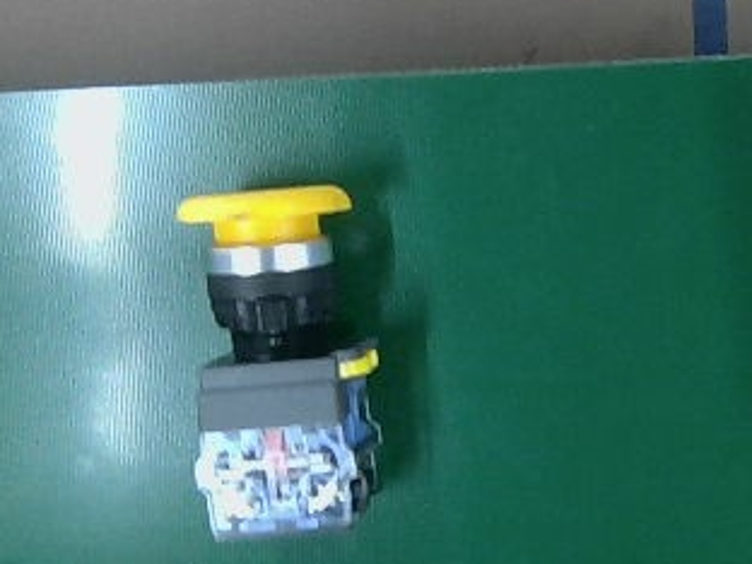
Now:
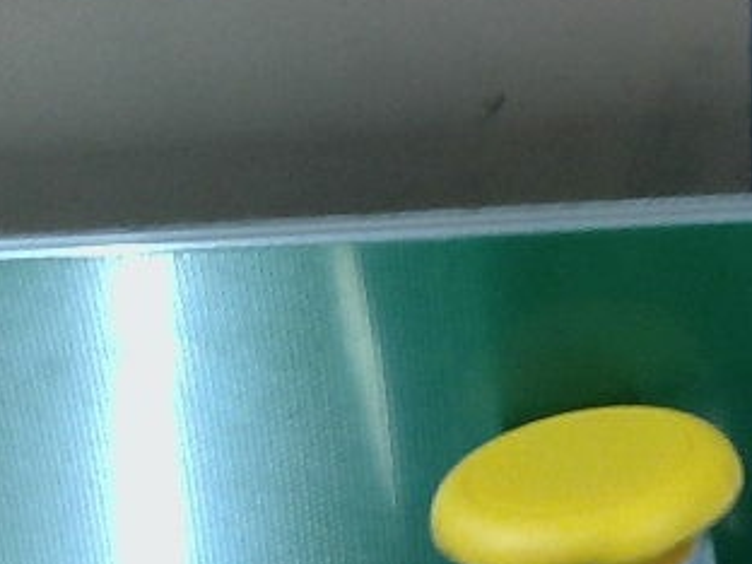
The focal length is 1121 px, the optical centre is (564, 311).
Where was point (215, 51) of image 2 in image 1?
[354, 18]
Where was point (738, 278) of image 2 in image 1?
[673, 96]
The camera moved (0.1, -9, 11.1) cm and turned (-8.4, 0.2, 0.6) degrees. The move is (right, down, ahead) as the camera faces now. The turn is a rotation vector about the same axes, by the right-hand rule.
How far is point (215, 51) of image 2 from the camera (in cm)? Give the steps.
Match in image 1: (354, 18)
Lens distortion: small
Without the rotation = (354, 18) rotated by (8.4, -0.2, -0.6) degrees = (335, -164)
Disparity in y = -164 - 51 = -215 px
Pixels from centre = -164 - 311 = -475 px
Depth = (focal length * move down - pixels from centre * move ahead) / disparity = (1121 * (-9) - (-475) * 11.1) / (-215) = (-10089 - (-5272.5)) / (-215) = -4816.5 / (-215) = 22.4 cm
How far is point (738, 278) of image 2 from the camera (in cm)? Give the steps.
Match in image 1: (673, 96)
Lens distortion: small
Without the rotation = (673, 96) rotated by (8.4, -0.2, -0.6) degrees = (670, -82)
Disparity in y = -82 - 278 = -360 px
Pixels from centre = -82 - 311 = -393 px
Depth = (focal length * move down - pixels from centre * move ahead) / disparity = (1121 * (-9) - (-393) * 11.1) / (-360) = (-10089 - (-4362.3)) / (-360) = -5726.7 / (-360) = 15.9 cm
